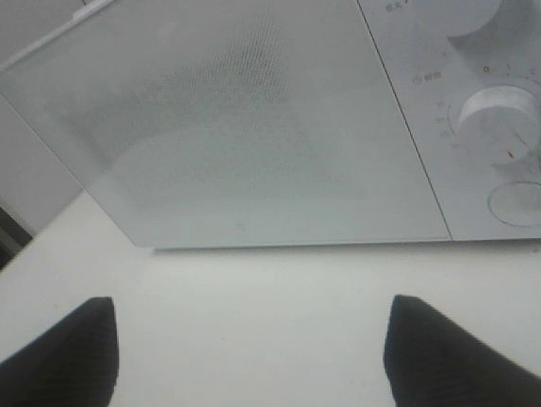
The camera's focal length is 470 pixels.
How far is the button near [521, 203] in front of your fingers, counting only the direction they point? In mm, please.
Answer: 155 mm
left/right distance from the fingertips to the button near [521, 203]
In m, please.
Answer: 0.161 m right
